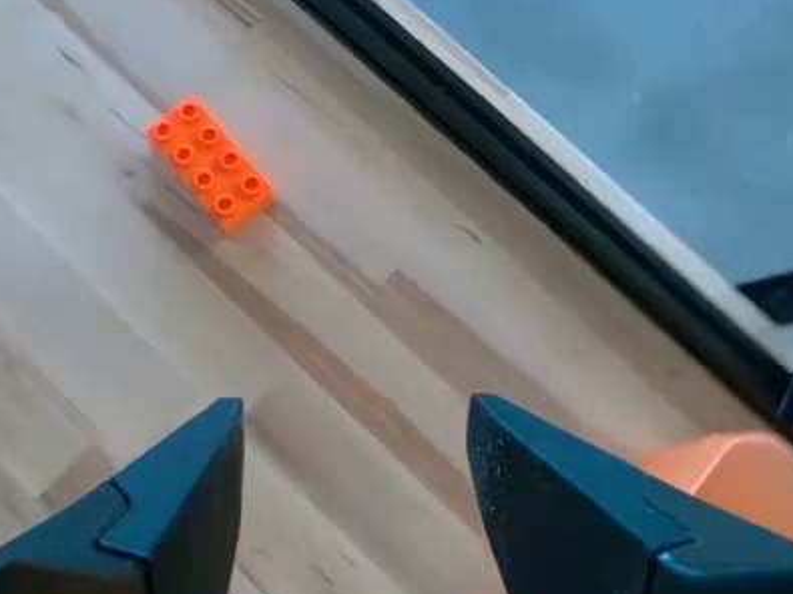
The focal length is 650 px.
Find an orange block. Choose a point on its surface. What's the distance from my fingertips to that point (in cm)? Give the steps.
Where the fingertips would meet: pixel (364, 420), depth: about 10.9 cm
Orange block: pixel (209, 159), depth: about 31.7 cm
Ahead = object depth - fingertip depth = 31.7 - 10.9 = 20.8 cm
Right of the fingertips: about -5.5 cm
Down from the fingertips: about -9.2 cm
Straight-line distance = sqrt(ahead^2 + right^2 + down^2) = sqrt(20.8^2 + (-5.5)^2 + (-9.2)^2) = 23.4 cm
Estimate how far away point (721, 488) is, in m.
0.314
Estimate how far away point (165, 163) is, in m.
0.336
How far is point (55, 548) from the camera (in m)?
0.059
